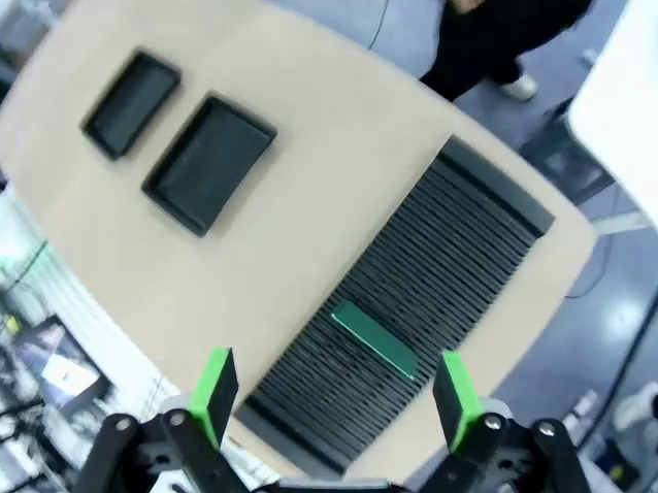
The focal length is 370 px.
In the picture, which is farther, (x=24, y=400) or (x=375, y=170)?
(x=24, y=400)

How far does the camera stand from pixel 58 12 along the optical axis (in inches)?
49.46

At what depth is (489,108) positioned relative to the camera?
4.470ft

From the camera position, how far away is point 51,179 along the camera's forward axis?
576 mm

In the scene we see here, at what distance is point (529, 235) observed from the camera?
1.487ft

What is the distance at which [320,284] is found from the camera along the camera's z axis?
0.504 m

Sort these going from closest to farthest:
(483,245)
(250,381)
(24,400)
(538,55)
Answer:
(483,245)
(250,381)
(24,400)
(538,55)

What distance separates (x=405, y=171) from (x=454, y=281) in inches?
6.47

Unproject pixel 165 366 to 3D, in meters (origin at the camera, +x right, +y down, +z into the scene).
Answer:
(-0.258, 0.188, 0.522)

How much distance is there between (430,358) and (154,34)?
0.735m

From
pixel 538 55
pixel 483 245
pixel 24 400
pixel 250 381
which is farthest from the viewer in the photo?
pixel 538 55

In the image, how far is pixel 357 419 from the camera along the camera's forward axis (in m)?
0.464

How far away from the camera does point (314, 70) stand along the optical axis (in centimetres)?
52.7

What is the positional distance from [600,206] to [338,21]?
1.433 metres

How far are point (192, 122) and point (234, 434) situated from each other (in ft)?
1.581

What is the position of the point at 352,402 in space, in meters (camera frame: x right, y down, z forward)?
(0.031, 0.211, 0.467)

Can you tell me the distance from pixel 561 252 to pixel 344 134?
363mm

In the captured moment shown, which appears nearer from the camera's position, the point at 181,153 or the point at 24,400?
the point at 181,153

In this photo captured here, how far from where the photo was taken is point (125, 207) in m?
0.548

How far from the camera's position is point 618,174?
18.46 inches

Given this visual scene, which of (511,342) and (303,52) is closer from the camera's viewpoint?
(511,342)

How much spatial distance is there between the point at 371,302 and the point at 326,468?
23.9 cm

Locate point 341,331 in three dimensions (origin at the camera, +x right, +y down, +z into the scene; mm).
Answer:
(17, 113, 480)
